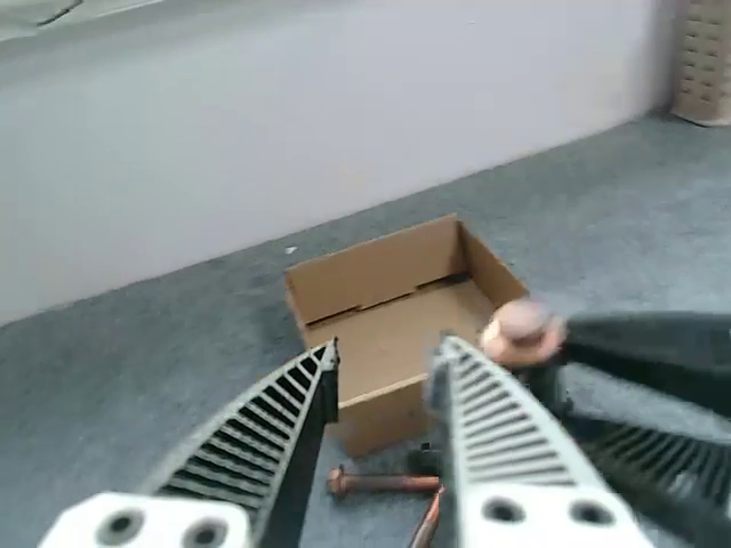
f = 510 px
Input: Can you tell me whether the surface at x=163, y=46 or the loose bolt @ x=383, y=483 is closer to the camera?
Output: loose bolt @ x=383, y=483
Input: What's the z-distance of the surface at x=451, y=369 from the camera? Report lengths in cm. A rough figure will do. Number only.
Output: 11
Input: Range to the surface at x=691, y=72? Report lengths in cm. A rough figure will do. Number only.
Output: 60
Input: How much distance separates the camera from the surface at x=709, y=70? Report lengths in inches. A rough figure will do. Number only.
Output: 23
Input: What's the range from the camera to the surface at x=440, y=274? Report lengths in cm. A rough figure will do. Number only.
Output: 44
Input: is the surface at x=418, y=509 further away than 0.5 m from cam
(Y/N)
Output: N
